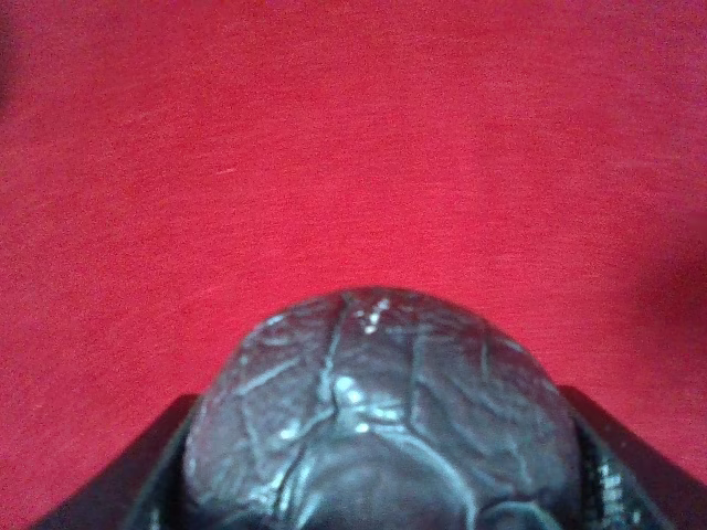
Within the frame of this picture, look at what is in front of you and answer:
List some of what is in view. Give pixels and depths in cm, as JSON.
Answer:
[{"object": "dark brown-purple ball", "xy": [381, 420], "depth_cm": 8.2}]

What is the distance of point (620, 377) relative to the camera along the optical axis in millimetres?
282

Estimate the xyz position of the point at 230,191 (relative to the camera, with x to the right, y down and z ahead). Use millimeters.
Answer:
(-54, -32, 291)

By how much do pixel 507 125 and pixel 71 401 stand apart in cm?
23.9

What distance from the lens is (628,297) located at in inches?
10.80

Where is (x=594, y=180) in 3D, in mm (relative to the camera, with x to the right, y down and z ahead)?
(94, -33, 266)

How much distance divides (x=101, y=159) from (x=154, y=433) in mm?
225

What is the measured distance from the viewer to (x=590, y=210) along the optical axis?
0.27 meters

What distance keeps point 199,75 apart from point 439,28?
3.94 inches

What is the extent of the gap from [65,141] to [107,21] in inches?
2.17

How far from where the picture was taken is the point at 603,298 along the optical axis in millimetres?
276

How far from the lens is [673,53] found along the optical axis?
25.2cm

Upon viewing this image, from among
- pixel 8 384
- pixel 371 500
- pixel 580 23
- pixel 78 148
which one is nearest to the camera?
pixel 371 500

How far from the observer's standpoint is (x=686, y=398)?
0.28 metres

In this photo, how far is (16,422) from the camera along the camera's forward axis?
0.33 m

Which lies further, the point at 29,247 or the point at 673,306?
the point at 29,247

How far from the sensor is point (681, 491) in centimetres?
8.3

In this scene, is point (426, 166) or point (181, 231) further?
point (181, 231)
